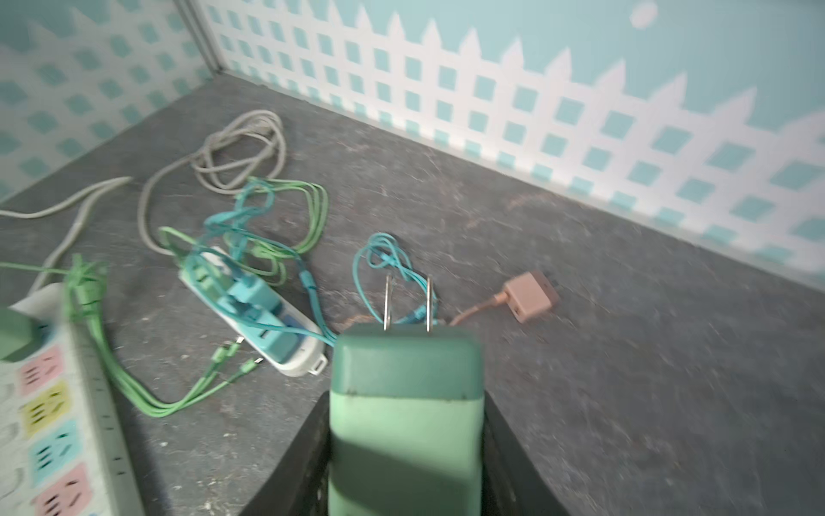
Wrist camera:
Which vertical rule-of-thirds line is the power strip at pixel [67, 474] nearer to: left or right?
left

If someone at the camera is told to take the leftmost of the two, which do they pick, the power strip or the plug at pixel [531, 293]?
the power strip

Ranking the objects by how close they appear to the image's bottom edge, closest first, does the plug rank above the power strip?
no

